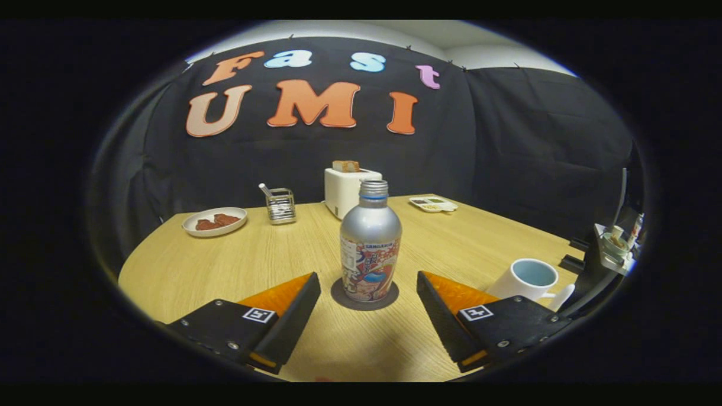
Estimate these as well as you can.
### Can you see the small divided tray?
Yes

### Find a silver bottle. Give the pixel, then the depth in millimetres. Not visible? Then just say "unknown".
column 370, row 243, 171 mm

